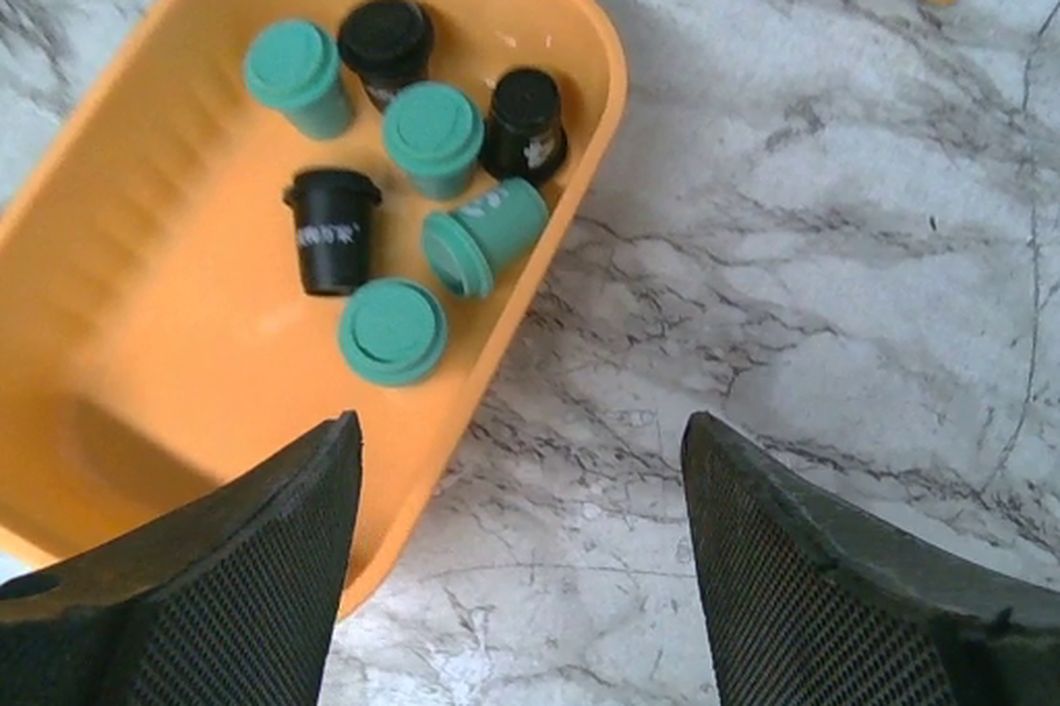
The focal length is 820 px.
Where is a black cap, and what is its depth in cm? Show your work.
Location: (386, 38)
Edges: (338, 38), (433, 38)
Size in the image = 433 − 338 = 95 px
Physical size ≈ 3.5 cm
Depth = focal length × physical size ÷ size in the image = 820 × 3.5 ÷ 95 = 30.2 cm
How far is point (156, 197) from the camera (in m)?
0.309
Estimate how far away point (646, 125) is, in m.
0.337
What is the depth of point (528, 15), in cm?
29.6
